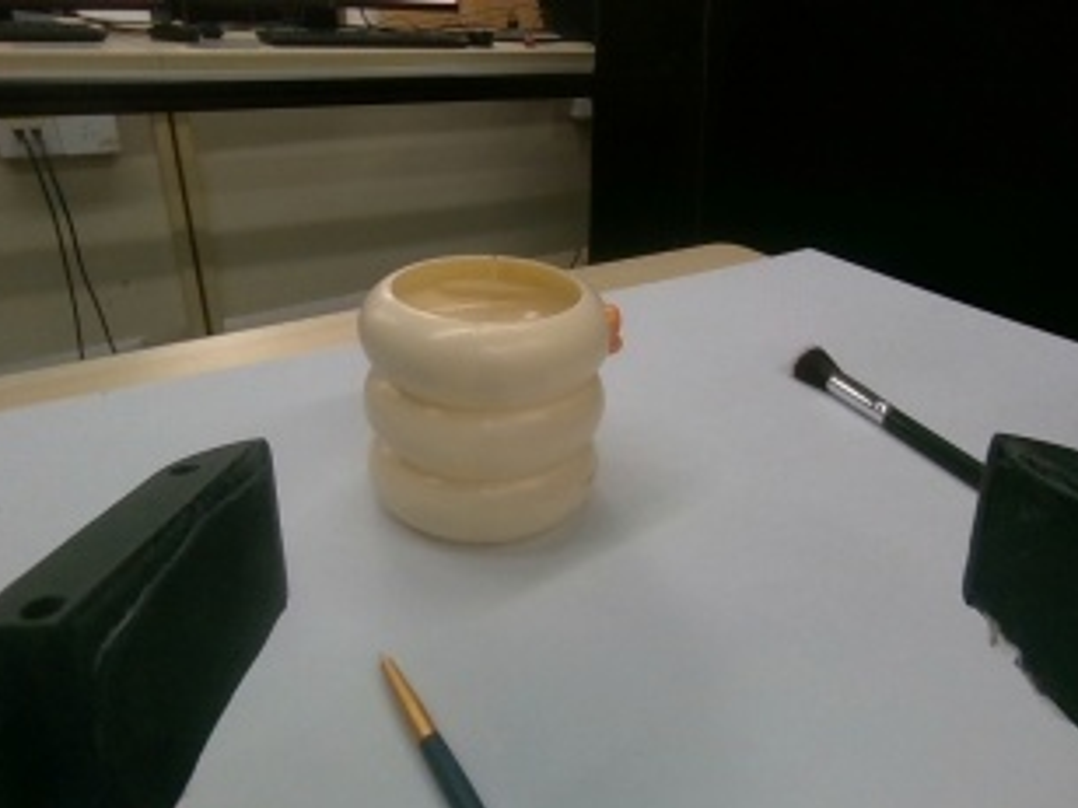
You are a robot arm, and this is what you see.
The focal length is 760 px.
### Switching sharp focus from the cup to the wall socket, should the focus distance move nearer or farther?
farther

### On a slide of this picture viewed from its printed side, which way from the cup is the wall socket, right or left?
left

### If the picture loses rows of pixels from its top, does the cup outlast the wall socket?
yes

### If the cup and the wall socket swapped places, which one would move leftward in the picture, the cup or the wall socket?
the cup

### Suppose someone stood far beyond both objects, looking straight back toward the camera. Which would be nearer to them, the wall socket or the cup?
the wall socket

